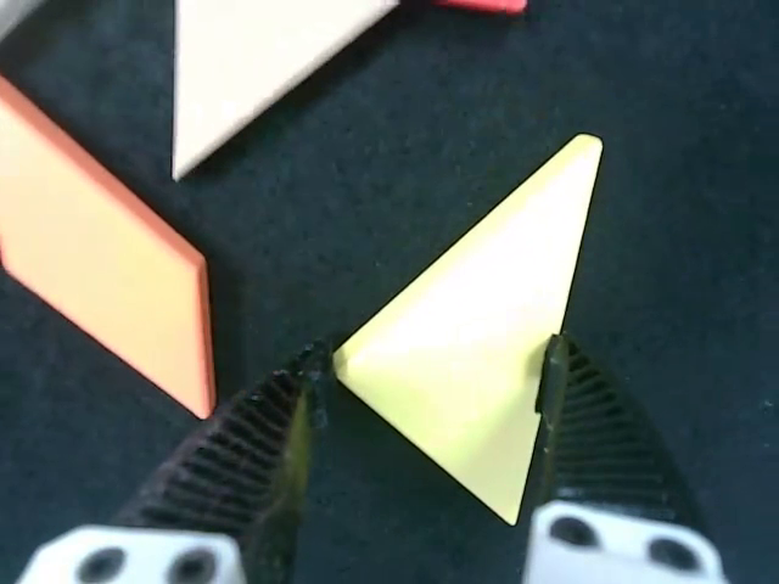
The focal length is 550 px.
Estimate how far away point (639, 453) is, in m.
0.091
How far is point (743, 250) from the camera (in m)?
0.117
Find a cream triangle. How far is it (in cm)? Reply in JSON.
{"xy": [245, 55], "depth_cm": 9.4}
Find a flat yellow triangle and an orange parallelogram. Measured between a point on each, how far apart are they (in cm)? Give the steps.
Flat yellow triangle: pixel (475, 330), depth: about 12.0 cm
Orange parallelogram: pixel (99, 269), depth: about 10.6 cm
Difference across the image: about 7.5 cm
Depth difference = 12.0 - 10.6 = 1.4 cm
Straight-line distance = sqrt(difference across the image^2 + depth difference^2) = sqrt(7.5^2 + 1.4^2) = 7.6 cm
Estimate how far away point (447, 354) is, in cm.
12.1
